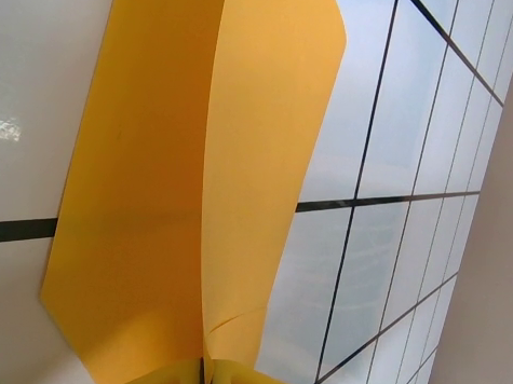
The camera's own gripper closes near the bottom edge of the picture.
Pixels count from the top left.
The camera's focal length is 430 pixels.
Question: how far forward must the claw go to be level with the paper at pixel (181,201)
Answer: 1.2 cm

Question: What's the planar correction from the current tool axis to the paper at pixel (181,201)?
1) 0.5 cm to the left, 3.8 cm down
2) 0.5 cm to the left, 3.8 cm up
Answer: 2) 0.5 cm to the left, 3.8 cm up

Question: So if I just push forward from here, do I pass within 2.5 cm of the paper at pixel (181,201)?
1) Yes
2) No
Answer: 2) No

